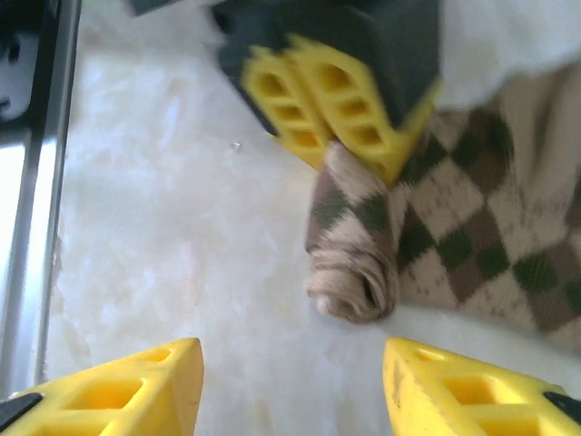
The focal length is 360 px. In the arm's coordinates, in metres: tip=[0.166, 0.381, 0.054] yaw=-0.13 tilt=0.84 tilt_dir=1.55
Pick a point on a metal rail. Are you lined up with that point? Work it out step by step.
Metal rail: pixel (36, 182)
Where the gripper would land if it went straight down: (306, 359)
Offset right in the picture: about -0.131 m
Offset up in the picture: about 0.082 m
Picture right, in the arm's axes = (cos(yaw), sin(yaw)) = (cos(-0.13), sin(-0.13)) = (0.992, -0.130)
Picture up, in the arm's axes = (-sin(yaw), cos(yaw)) = (0.130, 0.992)
Move = offset right * picture right + offset up * picture up = -0.131 * (0.992, -0.130) + 0.082 * (0.130, 0.992) = (-0.119, 0.098) m
New position = tip + move = (0.166, 0.381) + (-0.119, 0.098) = (0.047, 0.479) m
Length of the move = sqrt((-0.119)^2 + 0.098^2) = 0.154 m
Lined up (within 0.02 m)? 0.154 >= 0.02, so no
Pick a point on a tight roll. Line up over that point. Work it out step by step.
Tight roll: pixel (354, 267)
Where the gripper would land if it went straight down: (306, 359)
Offset right in the picture: about 0.018 m
Offset up in the picture: about 0.027 m
Picture right, in the arm's axes = (cos(yaw), sin(yaw)) = (cos(-0.13), sin(-0.13)) = (0.992, -0.130)
Picture up, in the arm's axes = (-sin(yaw), cos(yaw)) = (0.130, 0.992)
Move = offset right * picture right + offset up * picture up = 0.018 * (0.992, -0.130) + 0.027 * (0.130, 0.992) = (0.021, 0.024) m
New position = tip + move = (0.166, 0.381) + (0.021, 0.024) = (0.187, 0.405) m
Length of the move = sqrt(0.021^2 + 0.024^2) = 0.032 m
Lined up to begin with (within 0.02 m)? 0.032 >= 0.02, so no
